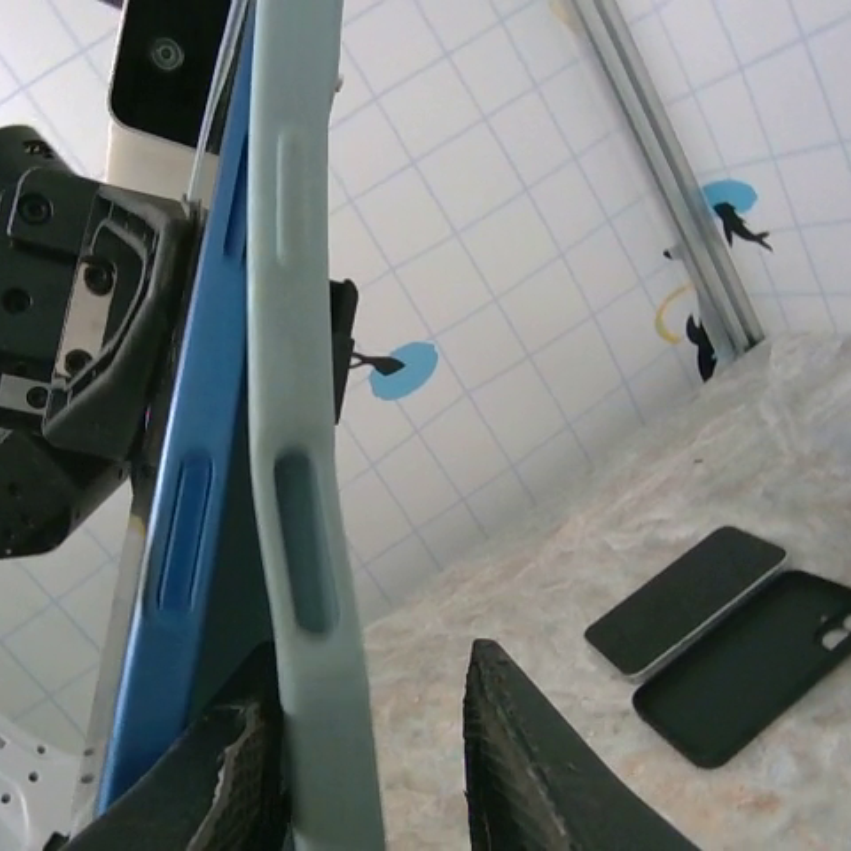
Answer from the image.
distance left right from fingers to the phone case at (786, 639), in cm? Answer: About 26.0 centimeters to the right, I think.
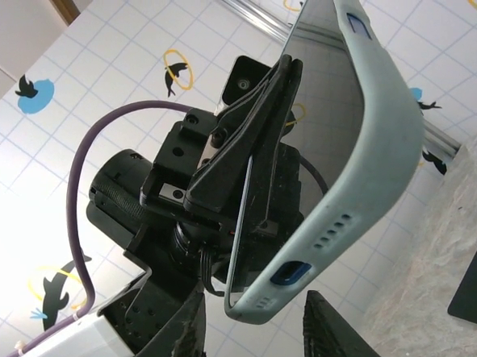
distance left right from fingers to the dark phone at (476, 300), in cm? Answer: About 29.2 centimeters to the right, I think.
